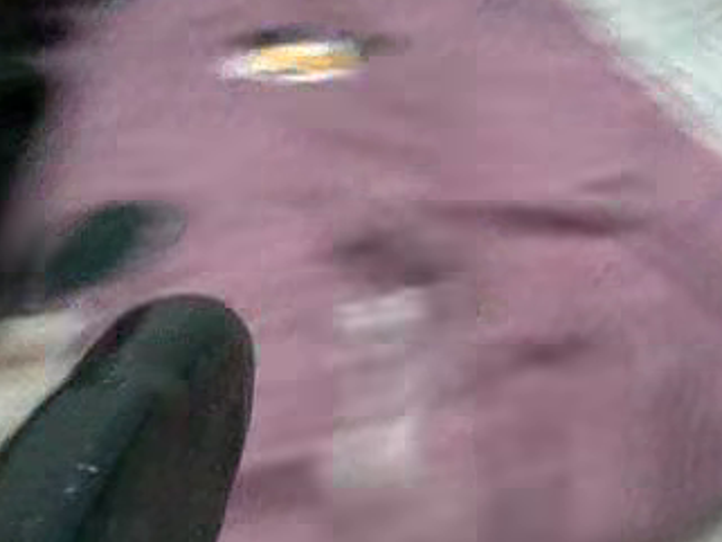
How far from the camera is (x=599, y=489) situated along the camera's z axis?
0.823 ft

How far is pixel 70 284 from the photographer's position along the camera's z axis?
1.550 feet

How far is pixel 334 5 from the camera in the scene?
0.846m

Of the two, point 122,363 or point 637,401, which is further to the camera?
point 637,401

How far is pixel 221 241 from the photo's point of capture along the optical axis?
46.2 centimetres

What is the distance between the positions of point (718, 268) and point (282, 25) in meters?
0.543

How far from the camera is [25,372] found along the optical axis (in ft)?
1.406

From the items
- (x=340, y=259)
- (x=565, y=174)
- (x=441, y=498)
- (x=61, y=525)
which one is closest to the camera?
(x=61, y=525)

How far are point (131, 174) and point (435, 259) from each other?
0.253 m

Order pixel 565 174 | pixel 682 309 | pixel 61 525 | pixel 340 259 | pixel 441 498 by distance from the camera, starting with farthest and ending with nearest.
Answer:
1. pixel 565 174
2. pixel 340 259
3. pixel 682 309
4. pixel 441 498
5. pixel 61 525

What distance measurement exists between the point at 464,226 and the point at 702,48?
529mm

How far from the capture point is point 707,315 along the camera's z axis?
12.89 inches

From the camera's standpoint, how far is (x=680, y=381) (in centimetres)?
29.0

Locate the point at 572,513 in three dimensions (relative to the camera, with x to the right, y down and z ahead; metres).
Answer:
(0.058, 0.067, 0.244)

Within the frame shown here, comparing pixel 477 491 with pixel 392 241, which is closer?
pixel 477 491

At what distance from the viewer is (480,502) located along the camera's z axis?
238 millimetres

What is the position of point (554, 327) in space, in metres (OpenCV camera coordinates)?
(0.068, 0.020, 0.316)

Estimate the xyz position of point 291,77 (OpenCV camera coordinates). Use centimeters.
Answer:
(-5.1, -14.6, 70.5)

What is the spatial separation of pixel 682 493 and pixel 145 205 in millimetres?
343

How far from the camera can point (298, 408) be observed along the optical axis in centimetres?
32.4

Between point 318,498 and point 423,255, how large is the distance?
13.3 centimetres

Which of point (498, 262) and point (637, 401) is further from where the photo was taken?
point (498, 262)

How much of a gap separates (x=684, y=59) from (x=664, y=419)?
23.04 inches
